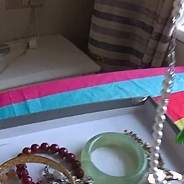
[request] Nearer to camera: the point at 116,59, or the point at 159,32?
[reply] point at 159,32
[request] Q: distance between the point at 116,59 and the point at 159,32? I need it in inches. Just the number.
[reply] 10
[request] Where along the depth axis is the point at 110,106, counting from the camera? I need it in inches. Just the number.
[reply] 12
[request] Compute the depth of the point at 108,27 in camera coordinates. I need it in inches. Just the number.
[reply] 31
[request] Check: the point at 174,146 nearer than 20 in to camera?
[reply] Yes.
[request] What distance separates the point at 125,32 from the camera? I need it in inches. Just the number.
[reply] 32
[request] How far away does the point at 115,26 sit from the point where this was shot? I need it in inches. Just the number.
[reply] 31
